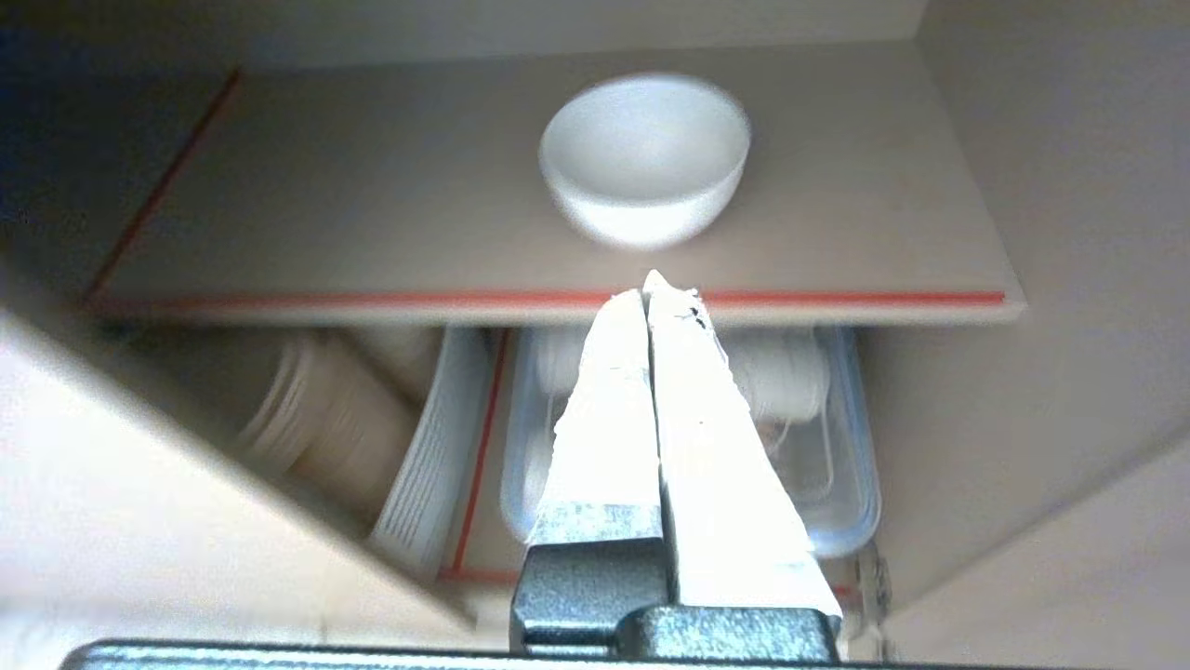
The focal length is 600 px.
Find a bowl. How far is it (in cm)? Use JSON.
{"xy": [642, 152], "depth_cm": 40.2}
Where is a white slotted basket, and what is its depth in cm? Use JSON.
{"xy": [411, 531], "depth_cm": 56.0}
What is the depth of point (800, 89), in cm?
46.2
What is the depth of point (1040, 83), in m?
0.30
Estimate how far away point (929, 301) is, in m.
0.34
